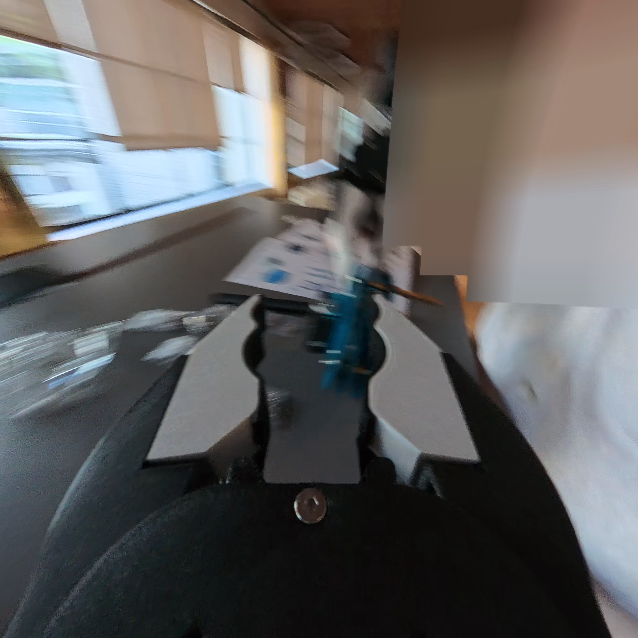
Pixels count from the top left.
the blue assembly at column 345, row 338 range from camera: 20.8 centimeters.
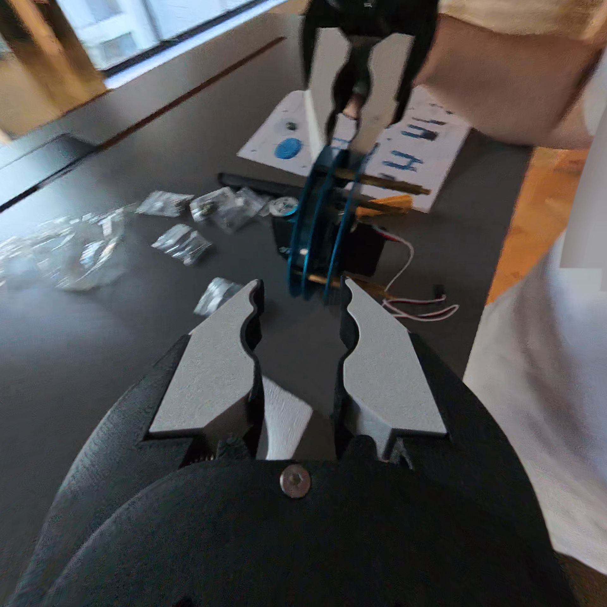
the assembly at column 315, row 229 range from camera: 16.2 centimeters.
